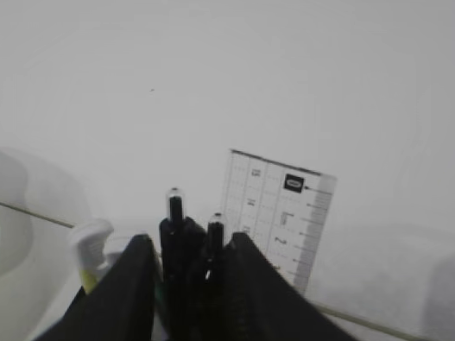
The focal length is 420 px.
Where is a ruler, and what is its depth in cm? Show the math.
Location: (276, 201)
Opposite edges: (223, 209), (320, 235)
Size in pixels = √((320 − 223)² + (235 − 209)²) = 100 px
Physical size ≈ 2.8 cm
Depth = focal length × physical size ÷ size in pixels = 420 × 2.8 ÷ 100 = 11.8 cm
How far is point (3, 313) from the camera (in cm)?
25.3
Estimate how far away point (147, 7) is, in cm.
54.5
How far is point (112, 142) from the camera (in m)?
0.36
